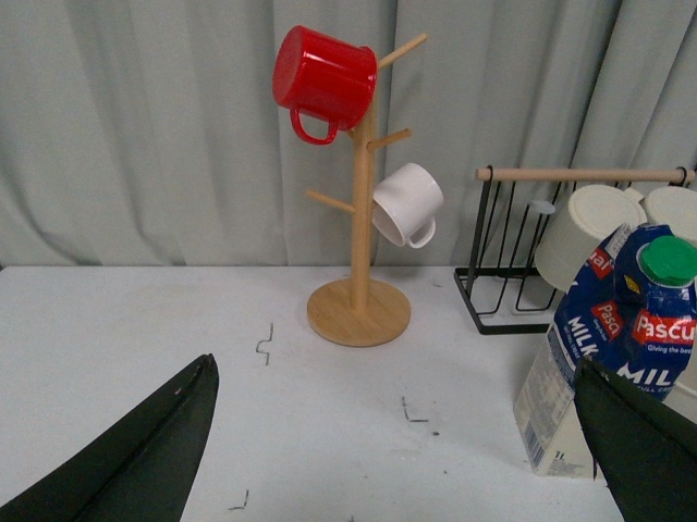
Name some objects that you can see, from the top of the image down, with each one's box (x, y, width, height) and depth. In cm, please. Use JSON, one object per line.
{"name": "red mug", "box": [272, 25, 106, 120], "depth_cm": 34.7}
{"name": "wooden mug tree", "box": [306, 34, 121, 313], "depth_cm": 51.2}
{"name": "white mug", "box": [372, 163, 71, 85], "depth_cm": 45.3}
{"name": "black dish rack", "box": [454, 166, 241, 169], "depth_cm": 59.4}
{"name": "white mug", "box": [535, 185, 111, 108], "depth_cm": 42.1}
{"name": "blue milk carton", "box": [514, 225, 183, 251], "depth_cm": 27.8}

